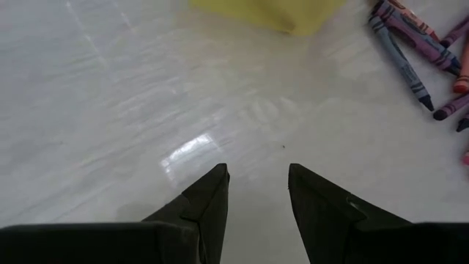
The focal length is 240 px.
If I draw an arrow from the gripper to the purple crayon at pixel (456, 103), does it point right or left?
right
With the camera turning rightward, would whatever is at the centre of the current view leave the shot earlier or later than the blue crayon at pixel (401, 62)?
earlier
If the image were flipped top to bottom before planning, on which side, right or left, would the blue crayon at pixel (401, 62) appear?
right
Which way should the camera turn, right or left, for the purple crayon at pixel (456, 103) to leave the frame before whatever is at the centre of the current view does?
left
